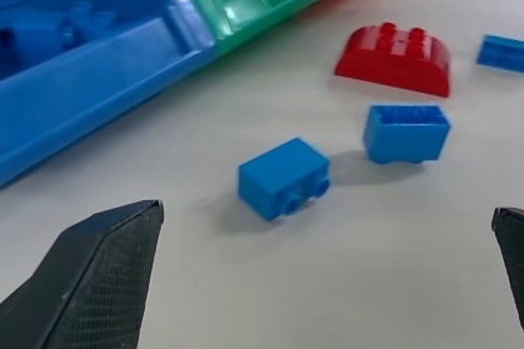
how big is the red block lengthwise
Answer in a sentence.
The physical length of the red block comes to roughly 5.5 centimeters.
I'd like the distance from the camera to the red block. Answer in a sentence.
Along the camera's viewing axis, the red block is 25.1 centimeters out.
